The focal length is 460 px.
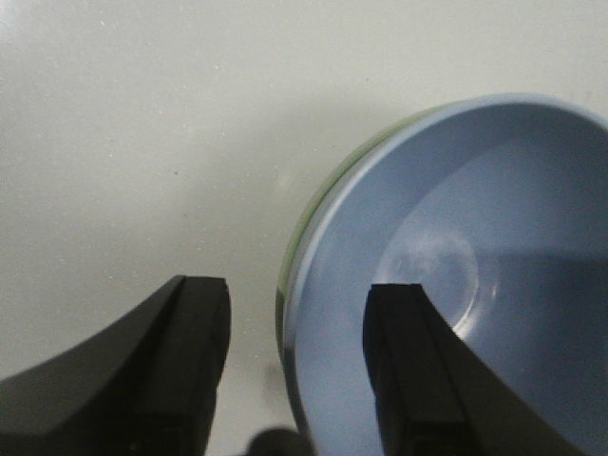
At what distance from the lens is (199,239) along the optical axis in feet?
0.625

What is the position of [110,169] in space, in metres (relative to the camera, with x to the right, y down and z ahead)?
(-0.076, -0.015, 0.182)

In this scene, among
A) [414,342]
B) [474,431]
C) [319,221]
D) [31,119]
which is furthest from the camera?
[31,119]

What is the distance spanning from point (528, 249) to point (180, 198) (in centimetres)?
13.7

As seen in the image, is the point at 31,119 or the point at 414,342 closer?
the point at 414,342

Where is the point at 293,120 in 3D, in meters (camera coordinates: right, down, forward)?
(-0.005, -0.035, 0.186)

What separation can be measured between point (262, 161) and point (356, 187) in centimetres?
4.7

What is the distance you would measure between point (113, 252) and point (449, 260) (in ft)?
0.441

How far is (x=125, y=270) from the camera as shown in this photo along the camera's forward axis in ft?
0.620

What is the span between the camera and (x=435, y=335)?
0.094m

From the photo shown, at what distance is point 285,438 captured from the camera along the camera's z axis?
123 millimetres

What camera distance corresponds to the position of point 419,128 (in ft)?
0.449

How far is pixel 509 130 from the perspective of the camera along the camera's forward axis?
0.150 meters

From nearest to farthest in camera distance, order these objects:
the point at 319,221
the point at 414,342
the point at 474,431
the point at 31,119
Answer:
the point at 474,431 < the point at 414,342 < the point at 319,221 < the point at 31,119

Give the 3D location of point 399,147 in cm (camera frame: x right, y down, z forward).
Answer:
(3.1, -1.9, 15.2)

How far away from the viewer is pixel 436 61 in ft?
0.625

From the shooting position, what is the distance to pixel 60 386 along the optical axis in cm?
7.1

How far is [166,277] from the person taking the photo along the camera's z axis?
191mm

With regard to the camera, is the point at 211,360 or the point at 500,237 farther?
the point at 500,237

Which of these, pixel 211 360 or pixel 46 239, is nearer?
pixel 211 360

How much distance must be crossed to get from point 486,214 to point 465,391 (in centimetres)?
11.3

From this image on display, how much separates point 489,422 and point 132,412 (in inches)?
2.19

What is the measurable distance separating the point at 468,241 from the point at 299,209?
68 mm
